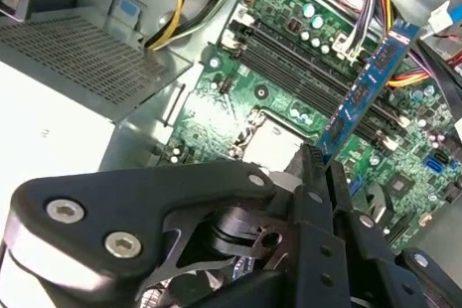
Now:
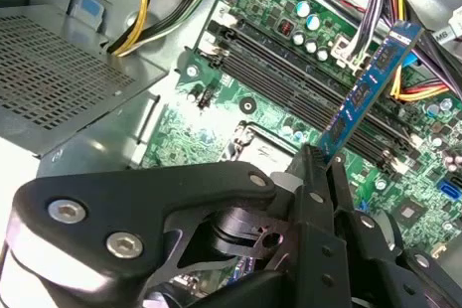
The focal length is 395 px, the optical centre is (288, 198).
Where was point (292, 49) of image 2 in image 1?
[299, 44]
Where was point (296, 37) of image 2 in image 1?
[303, 34]
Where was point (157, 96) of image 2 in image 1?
[183, 85]
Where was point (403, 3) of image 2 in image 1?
[390, 5]
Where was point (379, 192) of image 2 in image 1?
[373, 167]
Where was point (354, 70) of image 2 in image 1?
[351, 61]
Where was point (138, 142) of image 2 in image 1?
[165, 125]
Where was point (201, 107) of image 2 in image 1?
[221, 94]
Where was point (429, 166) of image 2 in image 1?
[416, 144]
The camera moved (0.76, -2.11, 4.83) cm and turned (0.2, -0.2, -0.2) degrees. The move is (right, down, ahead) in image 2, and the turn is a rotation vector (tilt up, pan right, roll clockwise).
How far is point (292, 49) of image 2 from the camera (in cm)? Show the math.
In image 1: (299, 44)
Lens distortion: small
Corrected for the turn = (299, 44) rotated by (-0.2, 0.2, 0.2) degrees = (301, 46)
Disparity in x = 301 − 292 = 9 px, too small to triangulate
Estimated depth ≈ 24.7 cm
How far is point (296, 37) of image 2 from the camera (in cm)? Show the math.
In image 1: (303, 34)
Lens distortion: small
Corrected for the turn = (303, 34) rotated by (-0.2, 0.2, 0.2) degrees = (305, 36)
Disparity in x = 305 − 296 = 9 px, too small to triangulate
Estimated depth ≈ 24.1 cm
